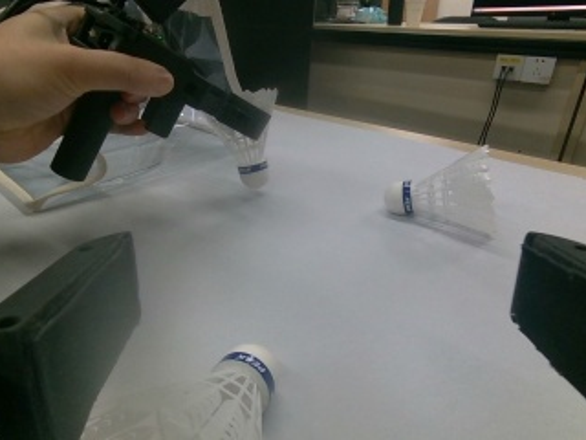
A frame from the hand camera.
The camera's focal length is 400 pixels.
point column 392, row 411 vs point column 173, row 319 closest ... point column 392, row 411
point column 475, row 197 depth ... 26.8 cm
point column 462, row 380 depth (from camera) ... 17.7 cm
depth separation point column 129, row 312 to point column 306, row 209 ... 23.6 cm
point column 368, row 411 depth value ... 16.4 cm
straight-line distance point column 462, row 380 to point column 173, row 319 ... 14.5 cm
